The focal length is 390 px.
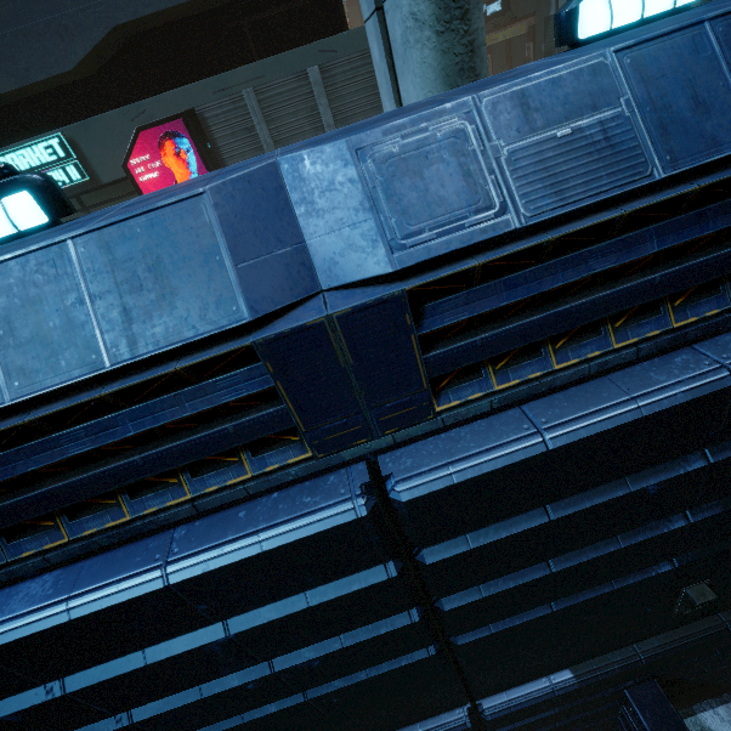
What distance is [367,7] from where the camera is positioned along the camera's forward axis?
468 centimetres

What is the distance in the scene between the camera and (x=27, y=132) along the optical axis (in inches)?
450

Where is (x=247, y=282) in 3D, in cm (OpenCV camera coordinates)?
(-76, -54, 251)

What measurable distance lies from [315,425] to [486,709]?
6547 millimetres

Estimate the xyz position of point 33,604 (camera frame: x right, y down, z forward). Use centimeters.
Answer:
(-251, 180, 303)

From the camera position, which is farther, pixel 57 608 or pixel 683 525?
pixel 683 525

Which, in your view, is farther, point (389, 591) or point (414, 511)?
point (389, 591)

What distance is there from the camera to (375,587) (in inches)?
136

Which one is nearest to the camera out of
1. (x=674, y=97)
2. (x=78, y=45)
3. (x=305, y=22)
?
(x=674, y=97)

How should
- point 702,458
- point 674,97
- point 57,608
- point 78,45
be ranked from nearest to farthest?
1. point 674,97
2. point 57,608
3. point 702,458
4. point 78,45

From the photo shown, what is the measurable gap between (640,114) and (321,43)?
11.0 m

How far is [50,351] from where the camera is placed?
250cm

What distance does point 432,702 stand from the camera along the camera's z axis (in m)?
5.96

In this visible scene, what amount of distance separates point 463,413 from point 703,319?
211 centimetres

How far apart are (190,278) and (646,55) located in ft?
10.8

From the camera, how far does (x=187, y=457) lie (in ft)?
9.43

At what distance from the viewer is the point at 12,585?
323cm

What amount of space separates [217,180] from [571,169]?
233 centimetres

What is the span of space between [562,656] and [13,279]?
8.03 meters

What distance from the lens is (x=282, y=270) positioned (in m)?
2.63

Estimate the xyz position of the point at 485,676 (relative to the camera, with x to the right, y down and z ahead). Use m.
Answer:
(1.78, 4.61, 5.80)

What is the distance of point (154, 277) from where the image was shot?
2503mm

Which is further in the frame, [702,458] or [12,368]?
[702,458]
